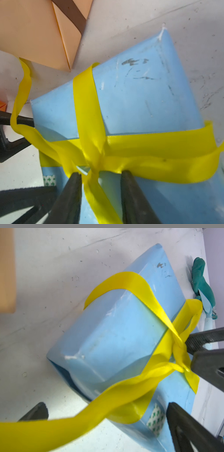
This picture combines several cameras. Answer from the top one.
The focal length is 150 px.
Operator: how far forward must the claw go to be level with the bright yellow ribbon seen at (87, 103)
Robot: 35 mm.
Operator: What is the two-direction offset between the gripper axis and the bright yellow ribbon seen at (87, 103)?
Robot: Left 10 mm, up 33 mm.
